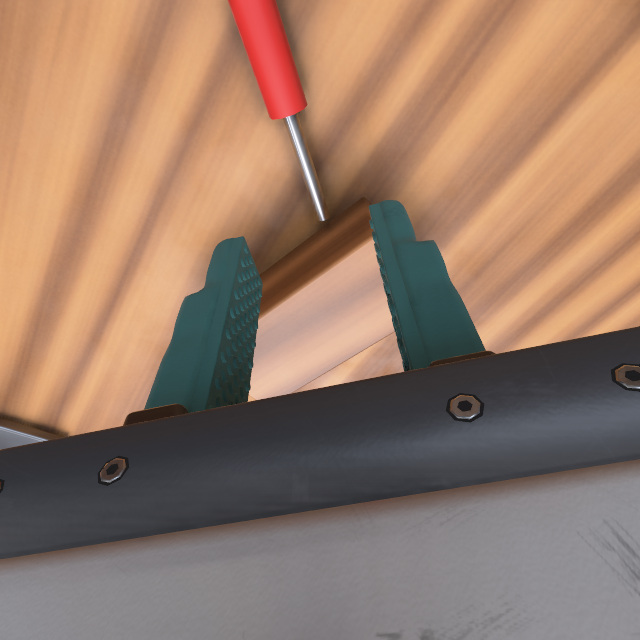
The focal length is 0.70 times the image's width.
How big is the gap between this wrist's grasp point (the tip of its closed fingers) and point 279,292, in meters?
0.11

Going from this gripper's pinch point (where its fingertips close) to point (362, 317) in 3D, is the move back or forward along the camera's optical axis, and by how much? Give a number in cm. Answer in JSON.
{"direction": "forward", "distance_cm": 10.5}

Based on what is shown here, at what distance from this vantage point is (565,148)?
0.819ft

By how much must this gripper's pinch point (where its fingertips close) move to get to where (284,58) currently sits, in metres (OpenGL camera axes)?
(-0.014, 0.094, -0.055)

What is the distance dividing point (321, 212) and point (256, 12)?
3.87 inches

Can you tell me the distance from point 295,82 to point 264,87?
15 millimetres

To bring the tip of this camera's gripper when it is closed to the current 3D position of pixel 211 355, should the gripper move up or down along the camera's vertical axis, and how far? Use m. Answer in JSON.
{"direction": "down", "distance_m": 0.032}

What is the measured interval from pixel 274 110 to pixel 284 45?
0.03m

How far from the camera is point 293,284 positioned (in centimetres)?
25.0

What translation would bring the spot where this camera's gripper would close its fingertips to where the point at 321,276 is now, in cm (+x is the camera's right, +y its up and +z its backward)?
(0.3, -0.2, -8.8)

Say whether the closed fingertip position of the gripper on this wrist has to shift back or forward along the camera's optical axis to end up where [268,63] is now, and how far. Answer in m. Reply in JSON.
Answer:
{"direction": "forward", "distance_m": 0.054}

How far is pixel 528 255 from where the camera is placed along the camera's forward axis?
0.29 meters

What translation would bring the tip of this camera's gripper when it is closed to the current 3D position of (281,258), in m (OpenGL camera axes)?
(-0.022, 0.014, -0.136)

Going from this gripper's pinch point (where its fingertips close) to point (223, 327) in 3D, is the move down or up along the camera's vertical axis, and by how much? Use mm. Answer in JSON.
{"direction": "down", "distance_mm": 26}

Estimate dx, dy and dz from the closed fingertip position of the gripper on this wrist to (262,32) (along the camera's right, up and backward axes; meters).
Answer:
(-0.023, 0.100, -0.046)

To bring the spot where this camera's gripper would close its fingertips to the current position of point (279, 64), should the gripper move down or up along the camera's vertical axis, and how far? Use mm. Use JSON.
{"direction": "up", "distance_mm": 91}

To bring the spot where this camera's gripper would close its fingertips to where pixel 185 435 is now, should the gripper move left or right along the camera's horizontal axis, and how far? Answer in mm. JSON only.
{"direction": "left", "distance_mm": 18}

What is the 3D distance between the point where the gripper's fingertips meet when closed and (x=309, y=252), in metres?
0.11

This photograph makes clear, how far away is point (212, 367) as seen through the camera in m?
0.10

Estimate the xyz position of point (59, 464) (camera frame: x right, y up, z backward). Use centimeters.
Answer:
(-4.0, -2.2, -6.9)
